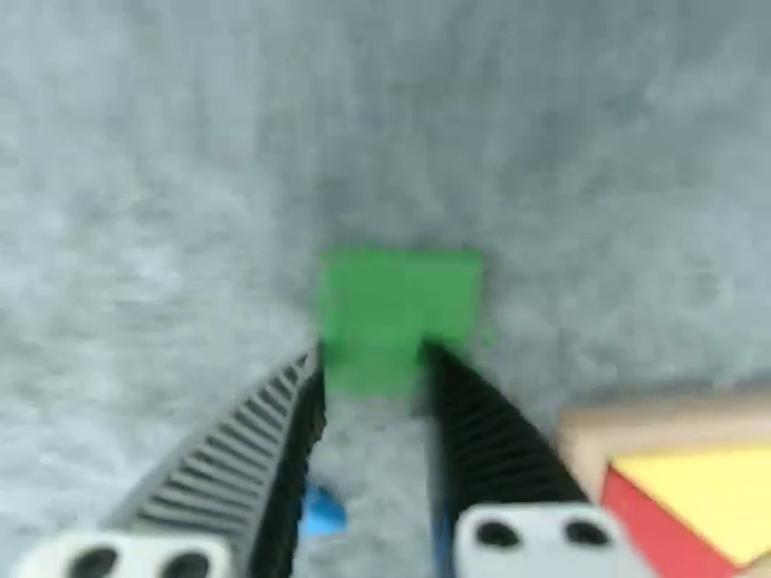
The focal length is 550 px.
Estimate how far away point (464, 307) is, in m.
0.121
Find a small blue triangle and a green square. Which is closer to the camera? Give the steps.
Small blue triangle: at (325, 518), depth ≈ 15.2 cm
Green square: at (387, 300), depth ≈ 12.1 cm
Depths: 12.1 < 15.2
Answer: green square
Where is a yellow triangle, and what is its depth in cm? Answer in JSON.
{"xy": [716, 488], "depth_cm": 14.8}
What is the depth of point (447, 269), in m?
0.116
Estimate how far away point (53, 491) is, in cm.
15.9
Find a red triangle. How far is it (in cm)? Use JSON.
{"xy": [676, 553], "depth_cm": 16.2}
